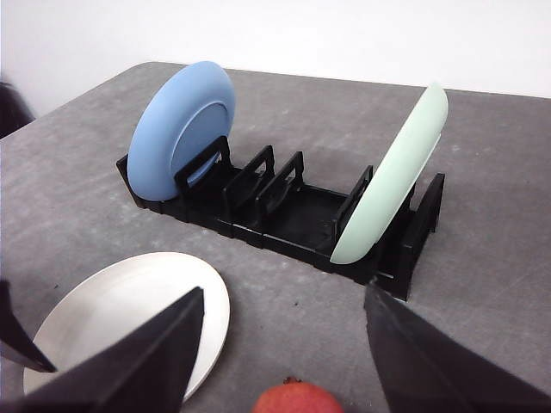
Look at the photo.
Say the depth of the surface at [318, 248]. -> 17.7 in
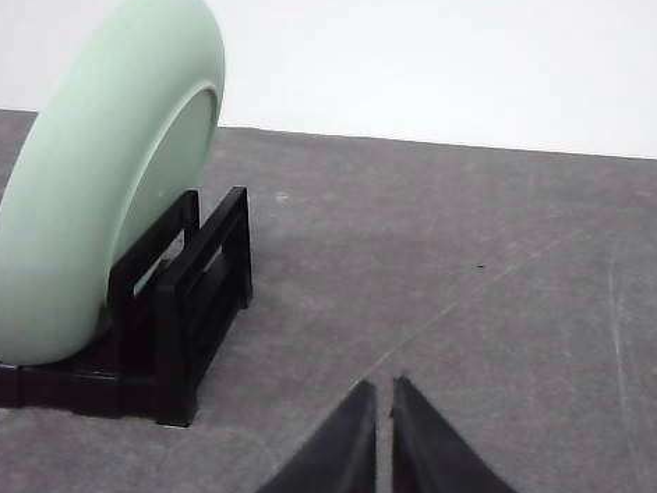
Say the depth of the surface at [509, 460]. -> 11.3 in
